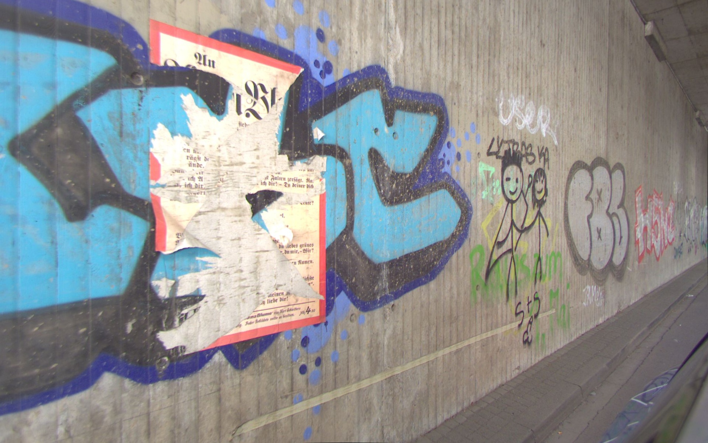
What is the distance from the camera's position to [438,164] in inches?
98.8

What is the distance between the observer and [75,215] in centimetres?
112

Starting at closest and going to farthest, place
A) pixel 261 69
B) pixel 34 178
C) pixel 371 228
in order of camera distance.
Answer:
pixel 34 178 → pixel 261 69 → pixel 371 228

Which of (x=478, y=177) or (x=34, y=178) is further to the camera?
(x=478, y=177)

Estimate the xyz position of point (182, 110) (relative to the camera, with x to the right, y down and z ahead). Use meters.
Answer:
(-0.65, -0.40, 1.43)

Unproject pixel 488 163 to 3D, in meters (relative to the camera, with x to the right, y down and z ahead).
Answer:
(1.11, -0.42, 2.94)

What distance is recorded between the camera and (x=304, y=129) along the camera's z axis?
159 centimetres

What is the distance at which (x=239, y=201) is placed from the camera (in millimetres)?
1390

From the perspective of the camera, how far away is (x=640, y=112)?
633 cm

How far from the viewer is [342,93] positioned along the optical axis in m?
1.72

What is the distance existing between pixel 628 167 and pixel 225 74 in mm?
6671

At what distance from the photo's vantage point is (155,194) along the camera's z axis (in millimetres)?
1379

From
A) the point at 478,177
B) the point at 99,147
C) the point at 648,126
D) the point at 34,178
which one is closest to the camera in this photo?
the point at 34,178

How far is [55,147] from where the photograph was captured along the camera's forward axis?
112 centimetres

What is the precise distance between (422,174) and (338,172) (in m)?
0.73

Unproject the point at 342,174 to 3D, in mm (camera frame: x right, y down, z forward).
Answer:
(-37, -223, 1998)

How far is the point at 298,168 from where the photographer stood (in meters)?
1.79

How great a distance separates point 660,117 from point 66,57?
9753 millimetres

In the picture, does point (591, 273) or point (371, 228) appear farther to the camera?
point (591, 273)

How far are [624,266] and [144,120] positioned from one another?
6892 millimetres

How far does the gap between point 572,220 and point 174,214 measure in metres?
4.35

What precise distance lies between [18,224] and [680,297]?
30.2 feet

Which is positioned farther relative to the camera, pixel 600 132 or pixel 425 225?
pixel 600 132
